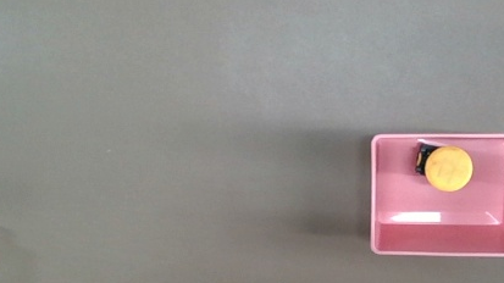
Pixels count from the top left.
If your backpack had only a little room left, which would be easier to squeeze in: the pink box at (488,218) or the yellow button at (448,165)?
the yellow button
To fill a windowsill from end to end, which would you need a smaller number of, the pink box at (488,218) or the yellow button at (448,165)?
the pink box
